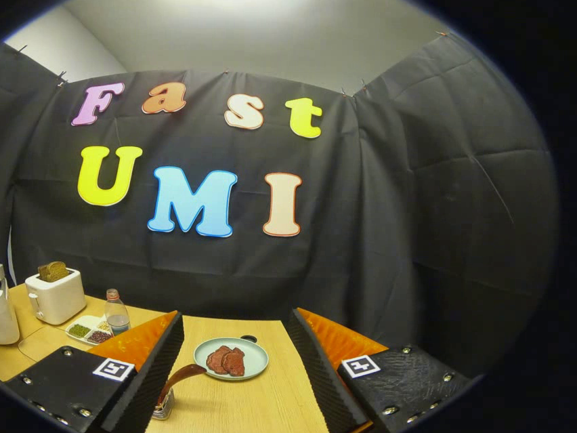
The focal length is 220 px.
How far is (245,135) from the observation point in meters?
0.942

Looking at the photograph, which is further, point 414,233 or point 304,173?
point 304,173

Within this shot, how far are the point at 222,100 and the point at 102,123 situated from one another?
64.5 centimetres

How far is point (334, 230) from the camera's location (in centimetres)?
93.9

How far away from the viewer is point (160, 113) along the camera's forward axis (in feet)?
2.669

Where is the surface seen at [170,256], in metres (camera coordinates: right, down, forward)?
(-0.479, 0.189, 0.787)

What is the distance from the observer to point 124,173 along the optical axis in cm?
73.7

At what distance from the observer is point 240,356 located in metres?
0.445

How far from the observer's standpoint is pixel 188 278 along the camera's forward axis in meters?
0.799

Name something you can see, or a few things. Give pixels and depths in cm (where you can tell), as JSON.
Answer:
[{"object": "wooden table", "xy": [240, 414]}, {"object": "metal chopstick holder", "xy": [163, 408]}, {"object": "small bottle", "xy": [115, 310], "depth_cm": 33.7}, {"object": "white toaster", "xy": [53, 295]}, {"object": "wooden spoon", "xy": [181, 375], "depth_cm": 21.0}]

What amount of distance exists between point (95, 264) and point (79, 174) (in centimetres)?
50.1

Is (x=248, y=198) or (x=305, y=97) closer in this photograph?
(x=248, y=198)

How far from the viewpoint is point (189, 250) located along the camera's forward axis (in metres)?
0.815

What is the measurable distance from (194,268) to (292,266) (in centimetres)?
42.1

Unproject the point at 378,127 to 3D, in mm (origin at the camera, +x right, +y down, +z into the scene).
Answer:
(452, -466, 898)

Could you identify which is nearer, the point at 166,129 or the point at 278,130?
the point at 166,129

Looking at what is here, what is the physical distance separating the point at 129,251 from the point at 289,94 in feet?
3.997

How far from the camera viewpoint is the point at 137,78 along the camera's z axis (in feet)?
2.529
